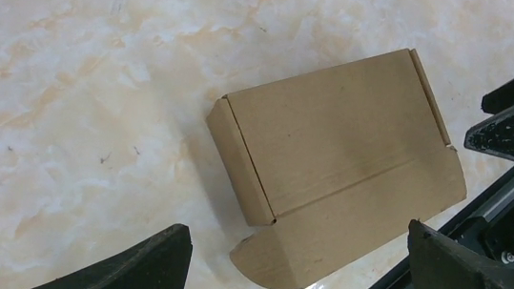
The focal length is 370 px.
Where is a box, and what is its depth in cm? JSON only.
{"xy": [338, 154], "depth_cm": 27.7}
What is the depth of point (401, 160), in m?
0.300
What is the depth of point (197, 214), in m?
0.280
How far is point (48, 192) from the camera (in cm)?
24.3
